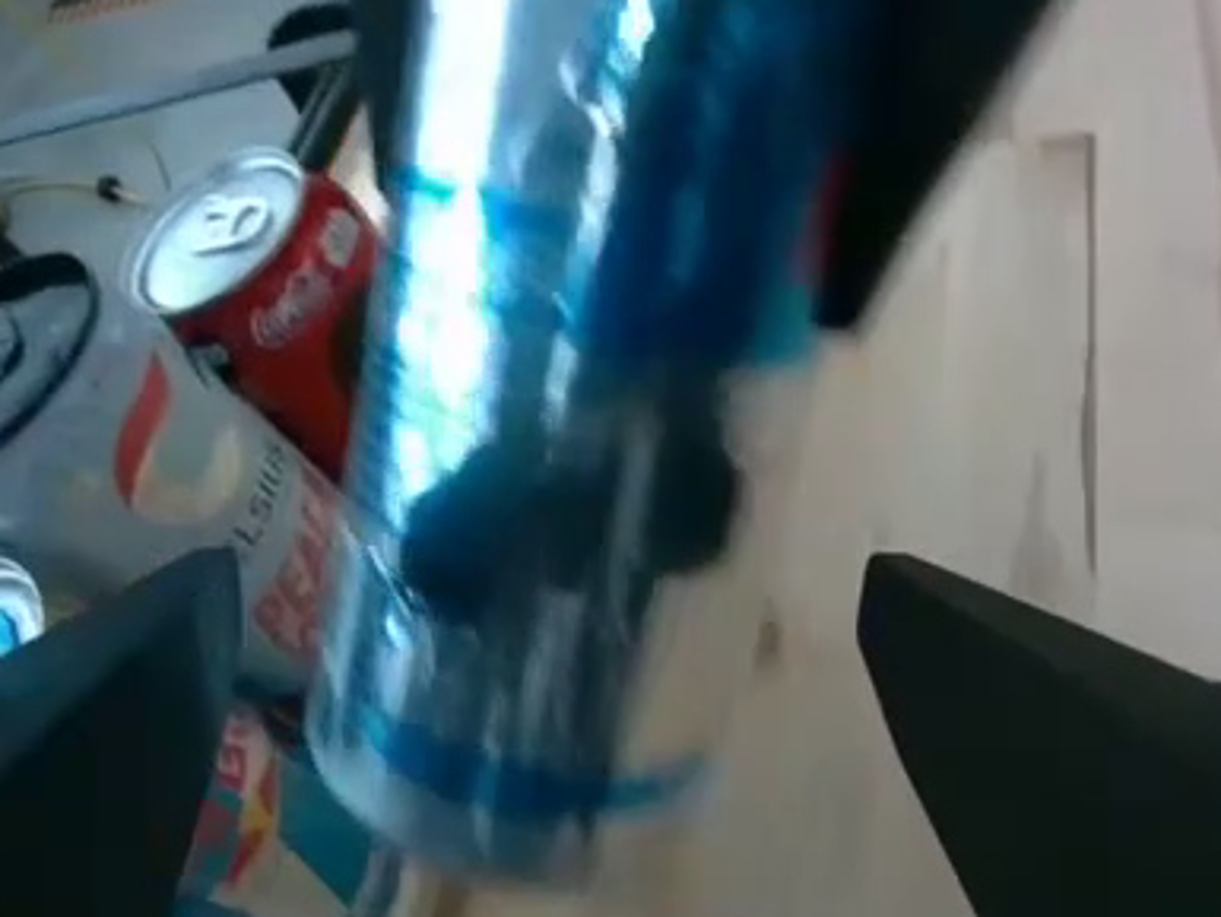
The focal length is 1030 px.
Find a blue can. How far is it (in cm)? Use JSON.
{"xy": [293, 877], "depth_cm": 23.3}
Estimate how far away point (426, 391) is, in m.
0.10
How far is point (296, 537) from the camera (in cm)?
23.2
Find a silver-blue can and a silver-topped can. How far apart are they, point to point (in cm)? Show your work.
Silver-blue can: pixel (645, 23), depth: about 8.8 cm
Silver-topped can: pixel (65, 436), depth: about 18.5 cm
Gap in the image plane: about 9.5 cm
Depth gap = 18.5 - 8.8 = 9.7 cm
Total distance = sqrt(gap in the image plane^2 + depth gap^2) = sqrt(9.5^2 + 9.7^2) = 13.6 cm
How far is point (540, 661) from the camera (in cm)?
10.4
